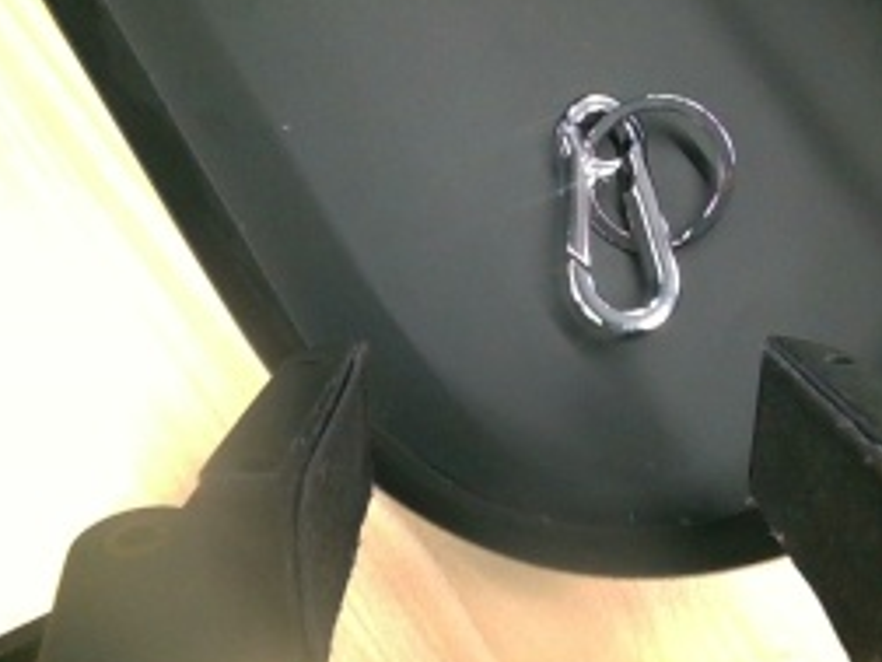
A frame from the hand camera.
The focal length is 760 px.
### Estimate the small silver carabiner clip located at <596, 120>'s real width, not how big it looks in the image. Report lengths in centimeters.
Just about 2.9 cm.

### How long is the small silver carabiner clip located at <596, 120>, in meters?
Somewhere around 0.047 m.

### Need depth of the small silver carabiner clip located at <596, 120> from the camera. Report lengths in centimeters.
It's 15.6 cm away.

